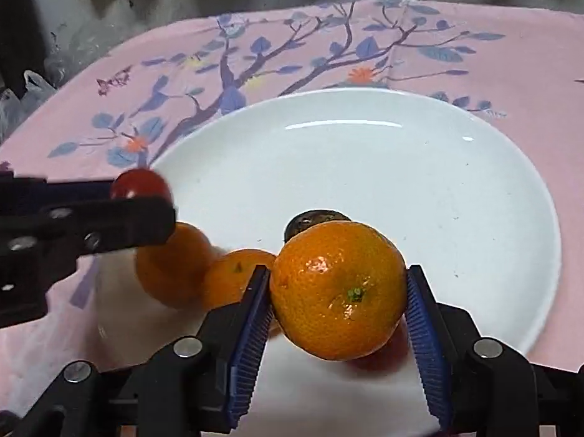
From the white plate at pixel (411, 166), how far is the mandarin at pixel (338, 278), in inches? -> 6.2 inches
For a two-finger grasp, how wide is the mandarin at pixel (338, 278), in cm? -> 4.0 centimetres
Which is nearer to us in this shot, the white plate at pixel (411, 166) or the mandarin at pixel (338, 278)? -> the mandarin
